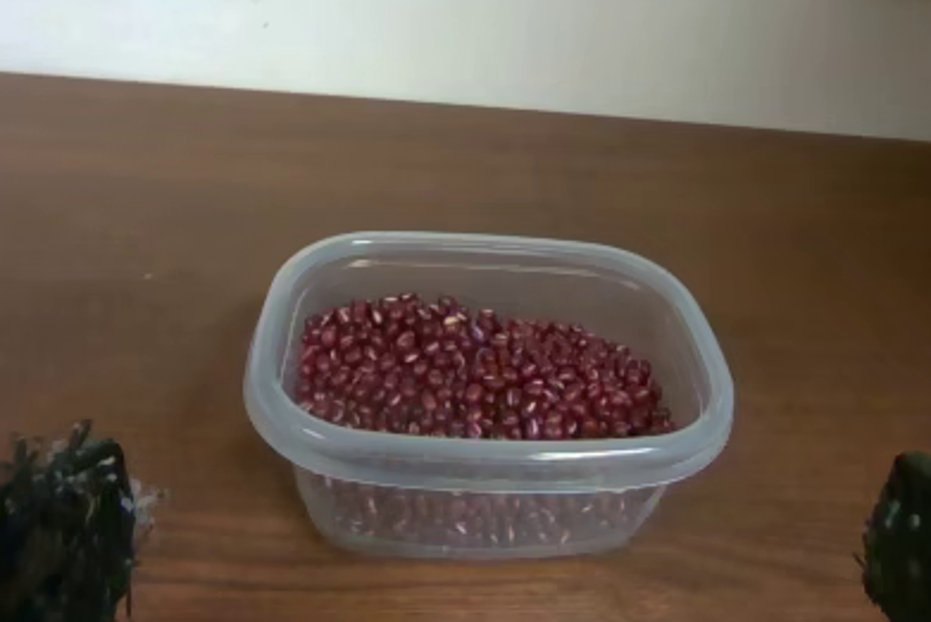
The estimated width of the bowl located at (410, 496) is 15.4 centimetres.
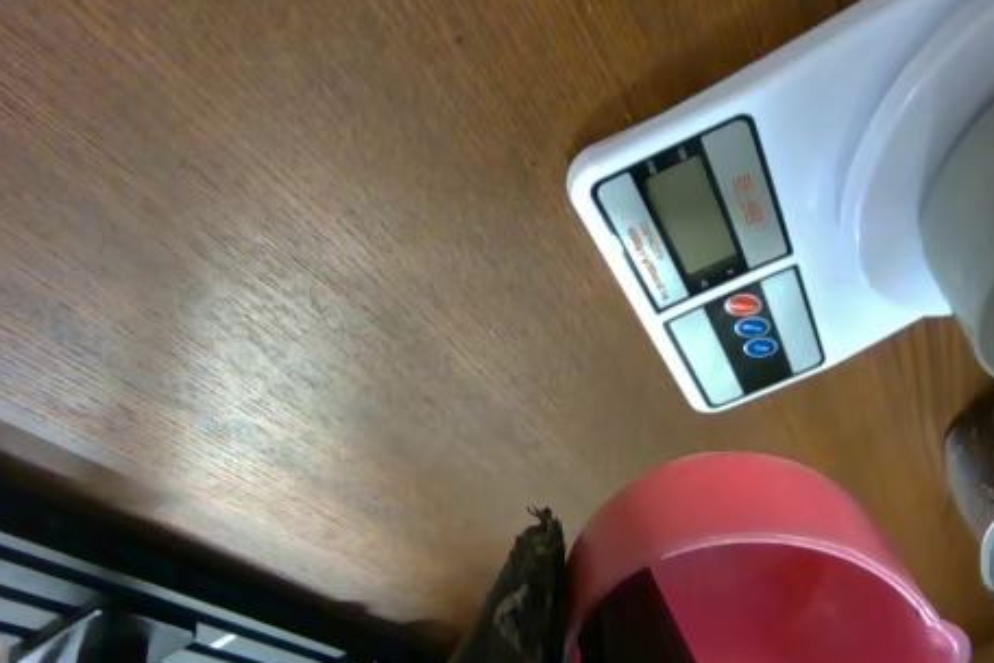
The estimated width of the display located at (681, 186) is 1.9 centimetres.
